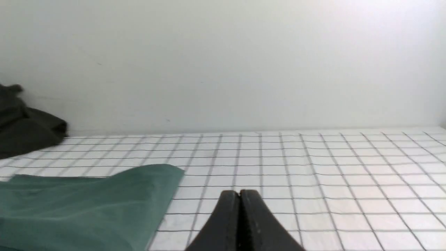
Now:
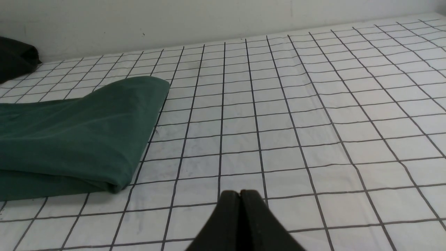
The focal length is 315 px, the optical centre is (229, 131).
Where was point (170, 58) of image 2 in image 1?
[188, 144]
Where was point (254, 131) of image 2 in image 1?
hidden
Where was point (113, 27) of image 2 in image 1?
[140, 111]
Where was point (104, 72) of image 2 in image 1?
[125, 152]
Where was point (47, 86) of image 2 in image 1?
[69, 161]
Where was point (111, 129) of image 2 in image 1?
[123, 216]
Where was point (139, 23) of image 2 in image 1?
[163, 110]
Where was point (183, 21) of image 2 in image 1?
[203, 112]
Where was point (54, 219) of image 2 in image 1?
out of view
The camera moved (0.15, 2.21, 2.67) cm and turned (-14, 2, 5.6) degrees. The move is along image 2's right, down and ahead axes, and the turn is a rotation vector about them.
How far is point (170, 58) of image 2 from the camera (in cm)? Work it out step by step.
Match in image 1: (188, 144)
Lens distortion: small
Without the rotation = (188, 144) rotated by (14, -2, -5.6) degrees = (174, 71)
Parallax in y = 71 − 58 = 13 px
Pixels from centre = 71 − 131 = -60 px
Depth = (focal length × move down − pixels from centre × move ahead) ÷ parallax = (315 × 2.21 − (-60) × 2.67) ÷ 13 = (696.15 − (-160.2)) ÷ 13 = 856.35 ÷ 13 = 65.9 cm
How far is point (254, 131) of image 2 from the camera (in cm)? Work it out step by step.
Match in image 1: hidden, so can't triangulate
Depth by eye ≈ 39.6 cm
